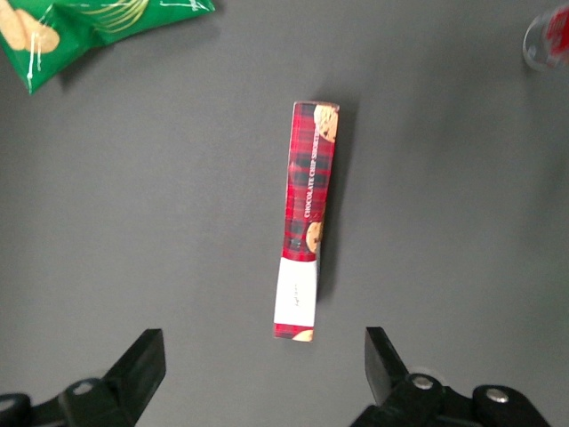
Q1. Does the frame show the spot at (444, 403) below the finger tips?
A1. Yes.

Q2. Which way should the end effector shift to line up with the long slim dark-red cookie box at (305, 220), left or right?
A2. Right!

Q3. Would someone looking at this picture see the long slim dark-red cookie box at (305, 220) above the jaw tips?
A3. Yes.

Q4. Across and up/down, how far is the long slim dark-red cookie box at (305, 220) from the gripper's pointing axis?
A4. Right by 30 mm / up by 25 mm.

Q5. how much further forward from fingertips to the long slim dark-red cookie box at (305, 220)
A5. Approx. 159 mm.

